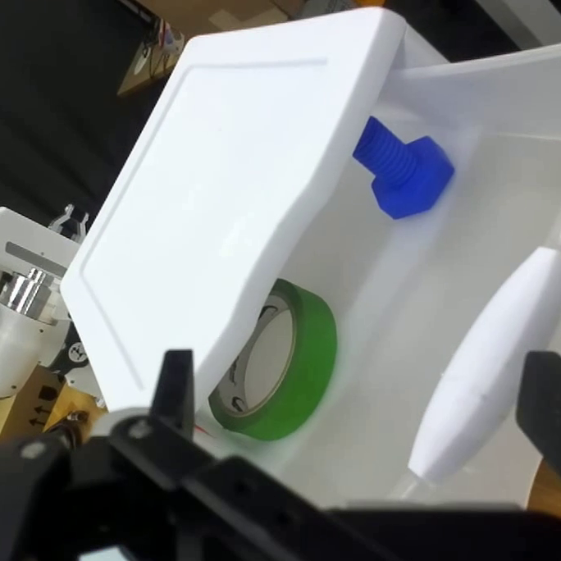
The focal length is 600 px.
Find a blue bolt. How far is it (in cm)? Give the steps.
Location: (412, 175)
Endpoints: (382, 210), (414, 140)
Apparent span = √((414 - 382)² + (210 - 140)²) = 77 px
Physical span ≈ 4.3 cm
Distance from the camera = focal length × physical span / apparent span = 600 × 4.3 / 77 = 33.5 cm
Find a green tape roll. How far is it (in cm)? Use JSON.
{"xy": [309, 362], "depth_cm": 35.5}
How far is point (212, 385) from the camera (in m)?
0.338
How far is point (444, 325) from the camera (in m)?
0.318
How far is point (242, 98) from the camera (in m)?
0.433
